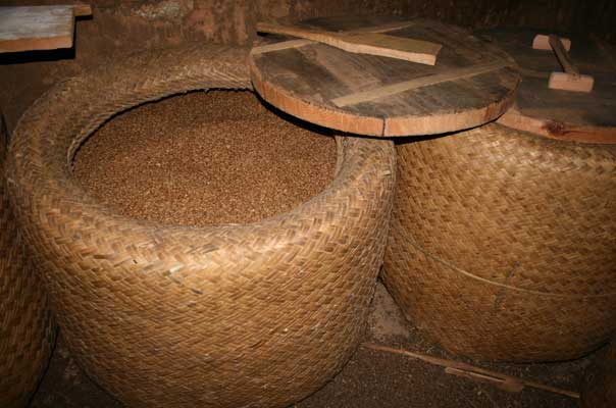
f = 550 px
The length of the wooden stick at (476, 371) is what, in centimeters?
69.0 cm.

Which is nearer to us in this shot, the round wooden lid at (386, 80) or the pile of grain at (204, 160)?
The round wooden lid.

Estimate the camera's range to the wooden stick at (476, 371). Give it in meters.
1.708 m.

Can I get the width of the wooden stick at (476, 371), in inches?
1.3 in.

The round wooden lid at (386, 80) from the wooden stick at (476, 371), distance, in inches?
37.8 in.

